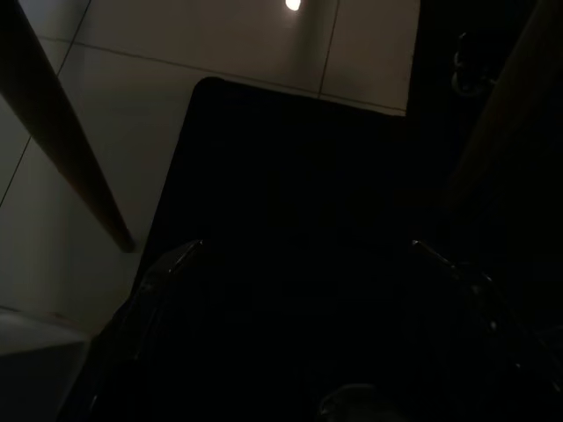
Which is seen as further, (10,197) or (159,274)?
(10,197)

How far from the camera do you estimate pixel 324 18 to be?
82.0 centimetres

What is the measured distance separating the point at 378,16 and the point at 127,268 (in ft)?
2.59

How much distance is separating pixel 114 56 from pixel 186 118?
23.5cm

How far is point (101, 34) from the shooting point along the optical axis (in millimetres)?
793

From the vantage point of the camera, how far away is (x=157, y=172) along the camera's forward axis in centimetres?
72.1

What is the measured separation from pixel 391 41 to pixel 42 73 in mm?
746

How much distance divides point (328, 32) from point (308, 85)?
0.15 m

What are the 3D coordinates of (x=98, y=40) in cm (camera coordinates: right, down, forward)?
(-41.2, -38.4, 78.8)

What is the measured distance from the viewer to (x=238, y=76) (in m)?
0.77

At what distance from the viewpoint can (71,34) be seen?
0.81 m

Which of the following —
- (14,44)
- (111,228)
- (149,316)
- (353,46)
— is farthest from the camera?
(353,46)

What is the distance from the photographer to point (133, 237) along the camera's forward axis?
674 millimetres

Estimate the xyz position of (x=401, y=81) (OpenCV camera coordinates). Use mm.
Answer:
(270, -289, 780)

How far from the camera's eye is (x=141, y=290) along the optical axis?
74 millimetres

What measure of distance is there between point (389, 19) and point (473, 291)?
2.979 feet

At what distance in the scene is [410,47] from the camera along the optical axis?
80.4 centimetres

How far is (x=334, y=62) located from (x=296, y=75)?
95mm

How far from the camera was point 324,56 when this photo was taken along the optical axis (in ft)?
2.61

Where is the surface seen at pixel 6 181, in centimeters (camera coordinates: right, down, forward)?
(-55.2, -5.8, 69.9)

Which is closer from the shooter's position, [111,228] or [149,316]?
[149,316]

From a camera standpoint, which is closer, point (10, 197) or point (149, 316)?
point (149, 316)

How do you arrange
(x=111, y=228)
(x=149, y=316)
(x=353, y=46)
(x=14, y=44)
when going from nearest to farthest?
(x=149, y=316)
(x=14, y=44)
(x=111, y=228)
(x=353, y=46)
